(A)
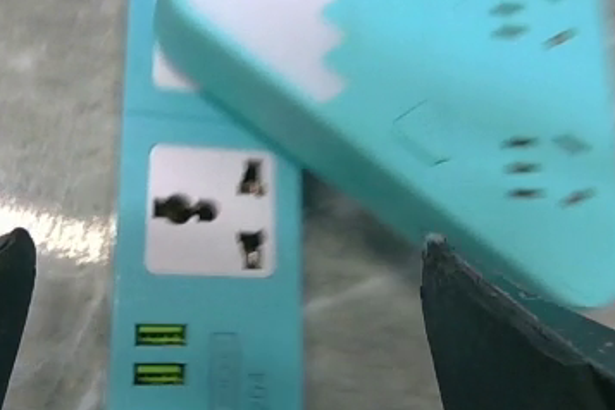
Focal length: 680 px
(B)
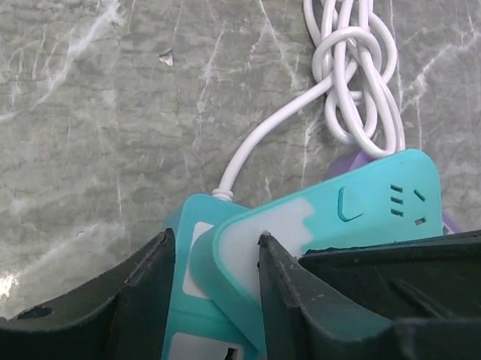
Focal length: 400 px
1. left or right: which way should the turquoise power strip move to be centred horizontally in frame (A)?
right
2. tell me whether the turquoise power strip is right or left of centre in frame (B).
right
